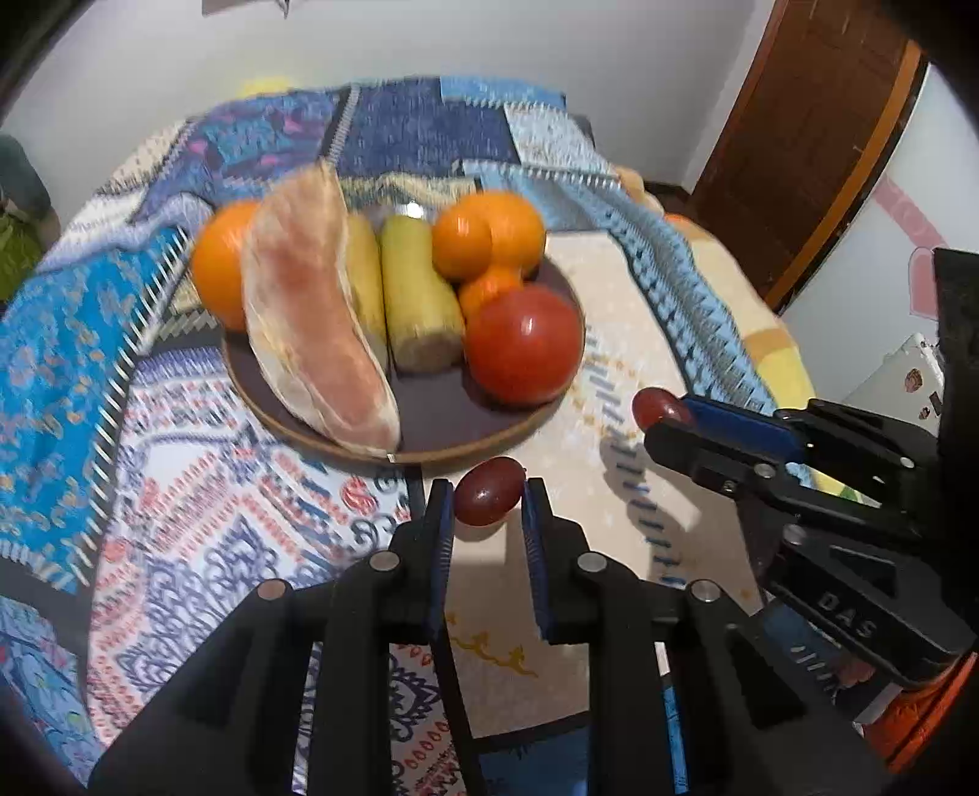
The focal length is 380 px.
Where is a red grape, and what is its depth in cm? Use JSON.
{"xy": [488, 499], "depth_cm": 12.0}
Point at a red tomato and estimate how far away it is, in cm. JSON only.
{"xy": [524, 343], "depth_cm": 13.9}
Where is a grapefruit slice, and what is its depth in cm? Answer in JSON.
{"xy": [312, 319], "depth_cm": 11.8}
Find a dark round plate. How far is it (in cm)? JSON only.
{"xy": [441, 423], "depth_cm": 15.5}
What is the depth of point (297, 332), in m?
0.117
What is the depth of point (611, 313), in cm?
23.3
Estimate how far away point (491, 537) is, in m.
0.145
